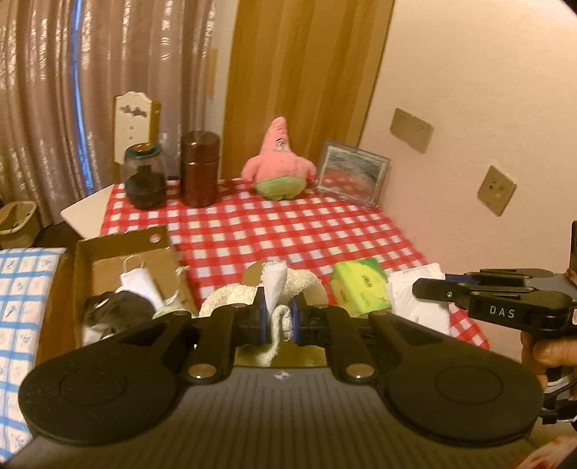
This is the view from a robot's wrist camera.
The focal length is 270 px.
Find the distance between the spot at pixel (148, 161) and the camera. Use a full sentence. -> The range from the camera to the spot at pixel (148, 161) is 61.8 cm.
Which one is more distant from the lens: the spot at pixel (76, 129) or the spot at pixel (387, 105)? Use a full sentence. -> Of the spot at pixel (76, 129) and the spot at pixel (387, 105), the one farther from the camera is the spot at pixel (76, 129).
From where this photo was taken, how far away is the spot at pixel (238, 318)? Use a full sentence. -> Measured from the camera, the spot at pixel (238, 318) is 10.3 cm away.
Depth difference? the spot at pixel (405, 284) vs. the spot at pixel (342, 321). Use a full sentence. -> Relative to the camera, the spot at pixel (405, 284) is deeper than the spot at pixel (342, 321) by 14.0 cm.
